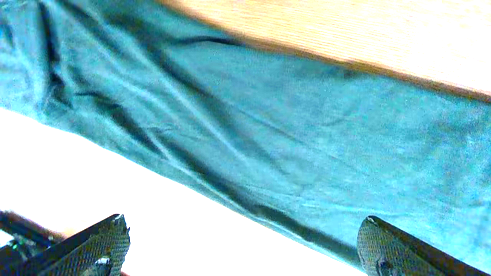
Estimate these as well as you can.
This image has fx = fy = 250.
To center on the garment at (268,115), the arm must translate right.
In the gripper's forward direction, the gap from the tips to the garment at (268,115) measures 16.8 cm.
